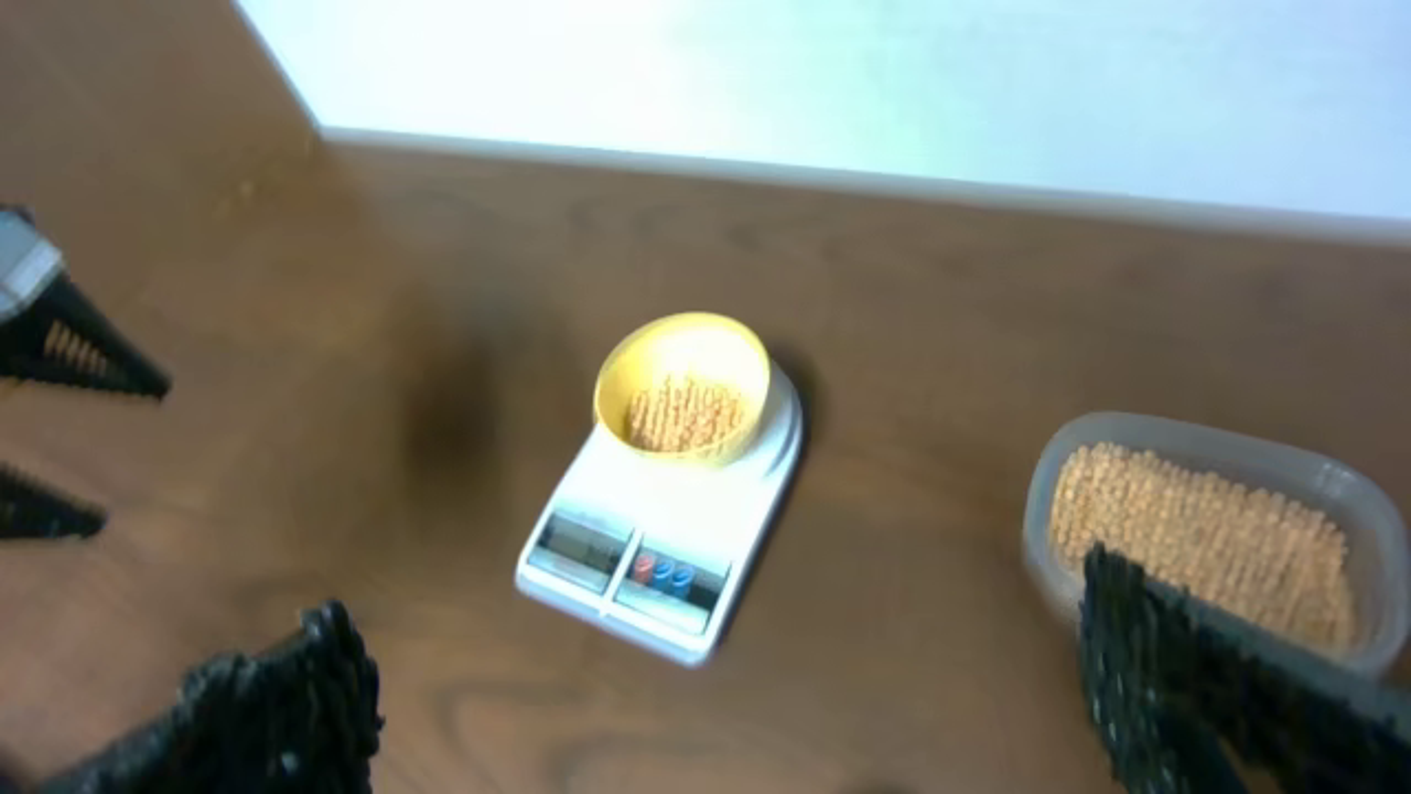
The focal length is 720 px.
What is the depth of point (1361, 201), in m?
0.523
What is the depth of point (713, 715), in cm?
42.4
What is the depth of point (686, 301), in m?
0.649
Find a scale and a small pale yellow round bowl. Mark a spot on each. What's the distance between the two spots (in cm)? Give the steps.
Scale: pixel (649, 530), depth ≈ 48.7 cm
Small pale yellow round bowl: pixel (697, 345), depth ≈ 51.4 cm
Gap across the image ≈ 13.2 cm
Depth gap = 51.4 − 48.7 = 2.7 cm
Distance = √(gap across the image² + depth gap²) = √(13.2² + 2.7²) = 13.5 cm
